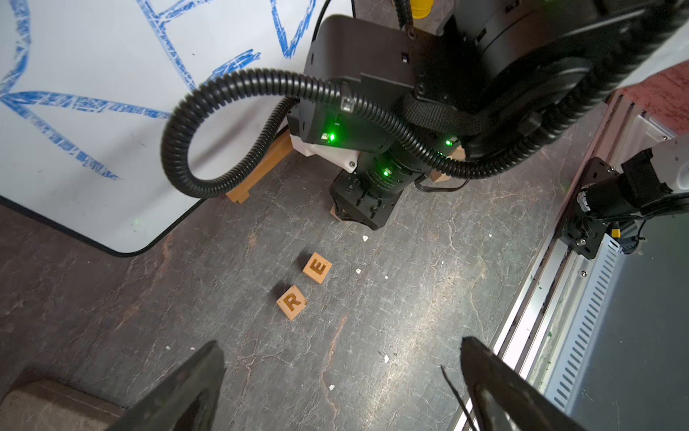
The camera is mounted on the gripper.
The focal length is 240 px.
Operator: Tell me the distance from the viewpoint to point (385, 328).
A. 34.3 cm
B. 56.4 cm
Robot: A
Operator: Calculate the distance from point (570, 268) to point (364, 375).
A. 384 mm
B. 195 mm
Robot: A
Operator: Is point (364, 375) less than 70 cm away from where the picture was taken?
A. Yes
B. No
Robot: A
